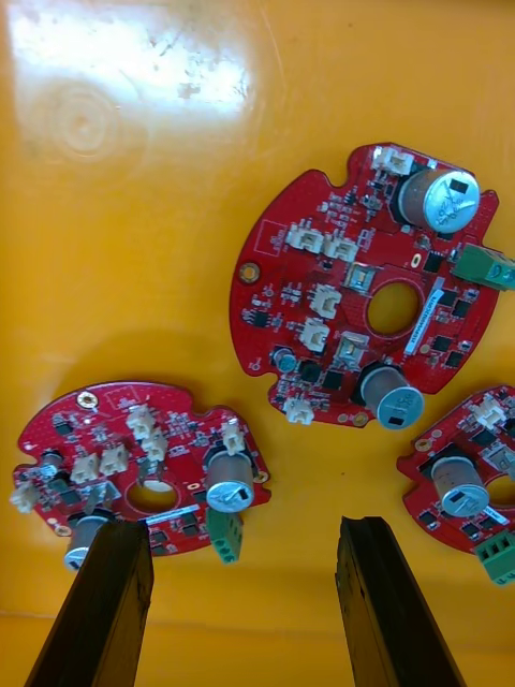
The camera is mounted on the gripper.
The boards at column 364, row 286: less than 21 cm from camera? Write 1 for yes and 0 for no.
1
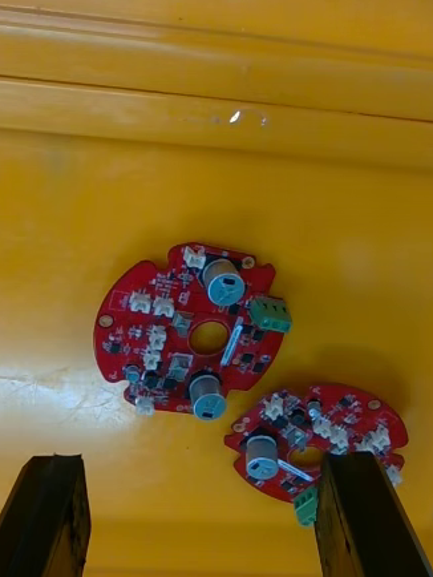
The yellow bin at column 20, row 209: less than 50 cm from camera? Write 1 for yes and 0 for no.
1
